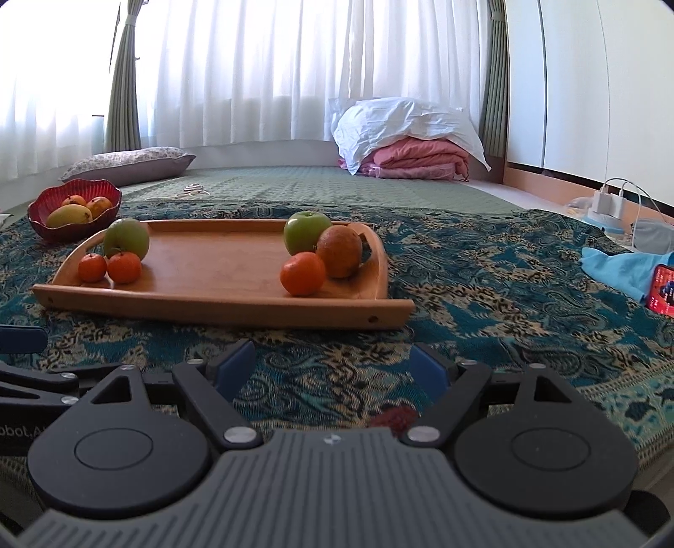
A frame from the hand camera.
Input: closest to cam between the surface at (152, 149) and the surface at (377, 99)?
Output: the surface at (152, 149)
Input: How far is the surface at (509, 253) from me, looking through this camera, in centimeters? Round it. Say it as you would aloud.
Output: forty-one centimetres
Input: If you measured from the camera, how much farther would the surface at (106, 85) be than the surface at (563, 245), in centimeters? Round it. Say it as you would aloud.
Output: eighty centimetres
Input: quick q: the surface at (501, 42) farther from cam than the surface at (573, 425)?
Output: yep
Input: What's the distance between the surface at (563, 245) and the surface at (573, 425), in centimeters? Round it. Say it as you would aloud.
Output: fifty-nine centimetres
